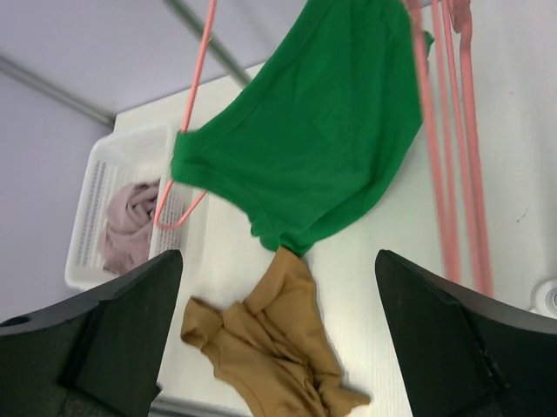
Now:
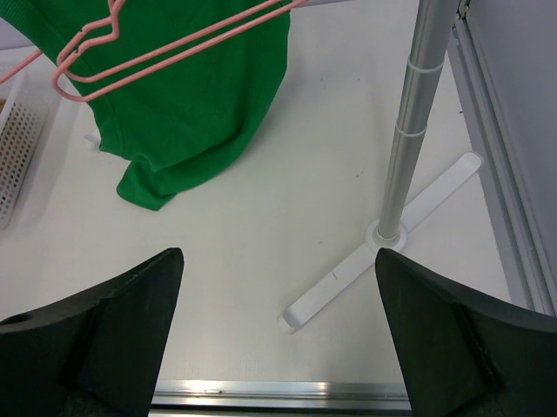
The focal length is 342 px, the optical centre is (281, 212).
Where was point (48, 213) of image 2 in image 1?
[205, 259]
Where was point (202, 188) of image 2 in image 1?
[339, 236]
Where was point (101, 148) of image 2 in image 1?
[253, 236]
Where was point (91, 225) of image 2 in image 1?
[242, 272]
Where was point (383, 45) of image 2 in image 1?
[545, 39]
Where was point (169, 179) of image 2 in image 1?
[307, 231]
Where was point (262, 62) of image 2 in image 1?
[399, 116]
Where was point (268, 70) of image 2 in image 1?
[405, 122]
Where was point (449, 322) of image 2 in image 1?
on the gripper
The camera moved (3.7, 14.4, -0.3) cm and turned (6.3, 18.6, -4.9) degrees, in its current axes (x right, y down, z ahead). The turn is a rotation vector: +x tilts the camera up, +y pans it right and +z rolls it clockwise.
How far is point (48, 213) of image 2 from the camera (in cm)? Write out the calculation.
In image 1: (205, 259)
Lens distortion: small
With the camera's turn undone = (205, 259) rotated by (-6.3, -18.6, 4.9) degrees = (65, 295)
Disparity in y = 295 - 213 = 82 px
Pixels from centre = 295 - 212 = 83 px
Depth = (focal length × move down - pixels from centre × move ahead) / disparity = (342 × 14.4 - 83 × (-0.3)) / 82 = (4924.8 - (-24.9)) / 82 = 4949.7 / 82 = 60.4 cm
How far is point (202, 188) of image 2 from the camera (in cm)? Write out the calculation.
In image 1: (339, 236)
Lens distortion: small
With the camera's turn undone = (339, 236) rotated by (-6.3, -18.6, 4.9) degrees = (223, 275)
Disparity in y = 275 - 188 = 87 px
Pixels from centre = 275 - 212 = 63 px
Depth = (focal length × move down - pixels from centre × move ahead) / disparity = (342 × 14.4 - 63 × (-0.3)) / 87 = (4924.8 - (-18.9)) / 87 = 4943.7 / 87 = 56.8 cm
